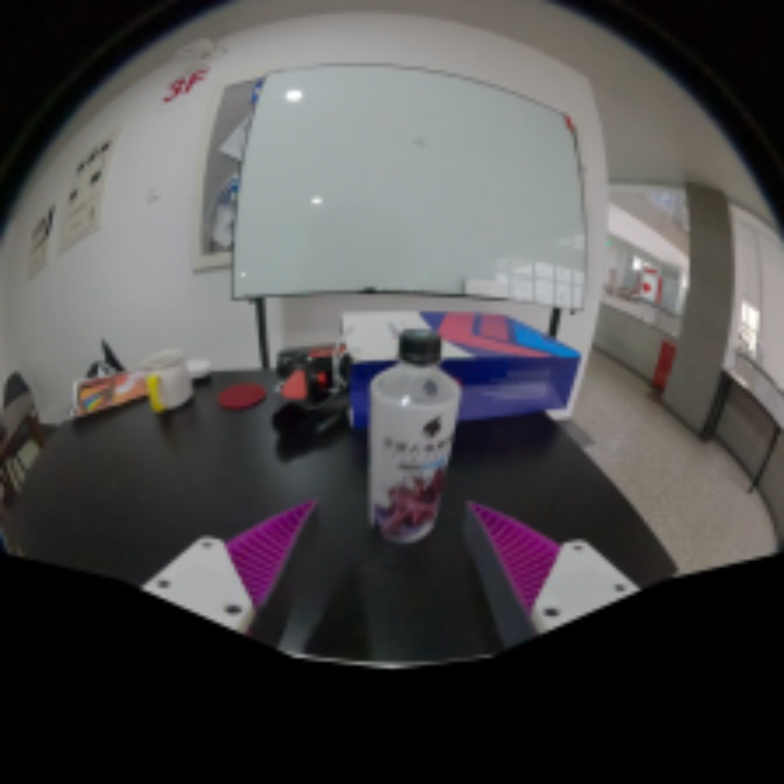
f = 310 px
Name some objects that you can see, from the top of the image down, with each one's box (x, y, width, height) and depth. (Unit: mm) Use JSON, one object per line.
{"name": "whiteboard", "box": [234, 66, 350, 242], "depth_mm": 740}
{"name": "colorful small box", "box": [343, 312, 238, 115], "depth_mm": 448}
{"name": "clear plastic bottle", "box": [371, 329, 91, 213], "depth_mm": 200}
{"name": "black and red device", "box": [276, 343, 74, 63], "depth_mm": 485}
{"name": "white mug", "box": [140, 350, 52, 63], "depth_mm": 411}
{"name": "red round coaster", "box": [217, 382, 49, 28], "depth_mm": 484}

